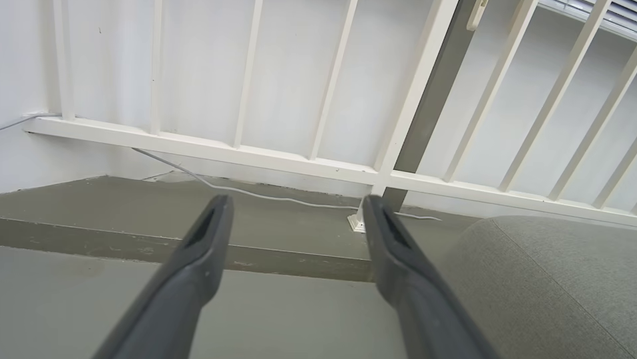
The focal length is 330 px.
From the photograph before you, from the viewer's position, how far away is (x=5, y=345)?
0.47 metres

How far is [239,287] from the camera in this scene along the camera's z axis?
0.73m

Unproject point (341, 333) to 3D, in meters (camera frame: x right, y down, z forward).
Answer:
(0.049, 0.329, 0.694)

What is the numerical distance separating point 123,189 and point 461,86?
1.02 m

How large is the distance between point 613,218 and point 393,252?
4.480ft

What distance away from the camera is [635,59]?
87.0 centimetres

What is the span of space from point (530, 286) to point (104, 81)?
0.96m

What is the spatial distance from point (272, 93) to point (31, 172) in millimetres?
654

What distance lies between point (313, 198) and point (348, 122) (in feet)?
0.88

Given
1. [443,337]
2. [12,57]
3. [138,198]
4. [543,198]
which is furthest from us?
[543,198]

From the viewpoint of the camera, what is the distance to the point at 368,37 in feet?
3.15

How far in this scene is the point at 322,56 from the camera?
957 mm

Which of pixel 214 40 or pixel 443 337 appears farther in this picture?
pixel 214 40

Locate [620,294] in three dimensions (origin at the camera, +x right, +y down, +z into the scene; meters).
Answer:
(0.415, 0.158, 0.465)

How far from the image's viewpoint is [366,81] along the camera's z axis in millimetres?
1016

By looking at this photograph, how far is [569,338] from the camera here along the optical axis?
1.463 feet

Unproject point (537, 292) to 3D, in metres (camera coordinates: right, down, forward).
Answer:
(0.326, 0.169, 0.507)

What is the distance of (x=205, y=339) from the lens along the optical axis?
0.59 metres

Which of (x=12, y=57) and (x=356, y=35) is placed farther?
(x=356, y=35)

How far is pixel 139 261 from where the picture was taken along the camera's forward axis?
708 millimetres

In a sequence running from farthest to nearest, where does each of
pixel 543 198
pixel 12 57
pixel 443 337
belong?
pixel 543 198, pixel 12 57, pixel 443 337

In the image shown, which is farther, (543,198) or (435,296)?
(543,198)

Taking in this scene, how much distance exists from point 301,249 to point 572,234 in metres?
0.53
